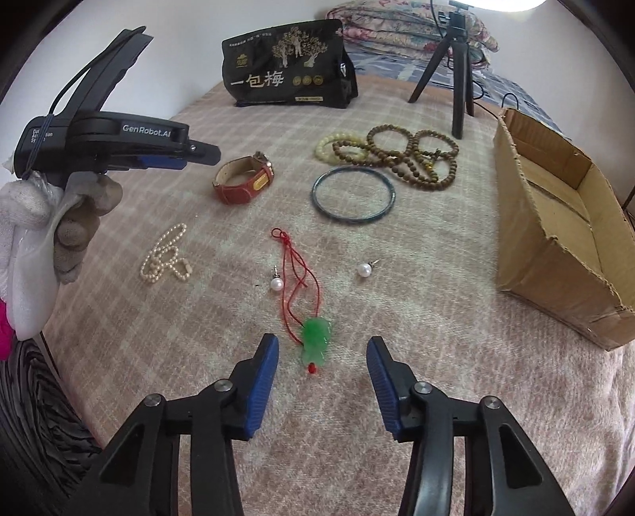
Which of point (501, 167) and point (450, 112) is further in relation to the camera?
point (450, 112)

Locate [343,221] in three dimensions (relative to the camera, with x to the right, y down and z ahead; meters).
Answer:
(0.018, -0.041, 0.182)

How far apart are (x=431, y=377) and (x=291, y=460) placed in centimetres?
9.1

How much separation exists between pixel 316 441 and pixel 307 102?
0.42 meters

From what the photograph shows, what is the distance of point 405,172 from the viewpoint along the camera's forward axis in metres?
0.20

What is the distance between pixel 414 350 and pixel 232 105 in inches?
19.79

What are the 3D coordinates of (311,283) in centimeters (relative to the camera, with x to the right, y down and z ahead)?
(-0.5, 0.5, 15.8)

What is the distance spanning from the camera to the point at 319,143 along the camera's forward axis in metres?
0.24

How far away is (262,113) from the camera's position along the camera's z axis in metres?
0.32

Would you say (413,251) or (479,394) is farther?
(413,251)

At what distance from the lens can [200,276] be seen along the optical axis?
0.17 metres

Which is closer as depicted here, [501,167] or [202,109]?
[501,167]

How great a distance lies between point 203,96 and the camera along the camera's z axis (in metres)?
0.45

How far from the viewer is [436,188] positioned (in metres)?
0.19

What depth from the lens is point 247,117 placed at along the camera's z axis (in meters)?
0.32

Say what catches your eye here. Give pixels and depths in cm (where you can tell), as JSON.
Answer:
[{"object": "pale yellow bead bracelet", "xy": [321, 150]}, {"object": "dark bangle", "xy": [353, 195]}, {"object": "green jade pendant", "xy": [316, 337], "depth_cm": 13.7}, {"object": "ring light tripod", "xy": [457, 72]}, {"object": "pink plaid blanket", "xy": [397, 357]}, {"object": "black snack bag", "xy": [286, 68], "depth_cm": 28.3}]

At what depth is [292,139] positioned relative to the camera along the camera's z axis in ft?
0.85

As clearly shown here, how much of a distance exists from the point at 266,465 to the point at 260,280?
4.70 inches
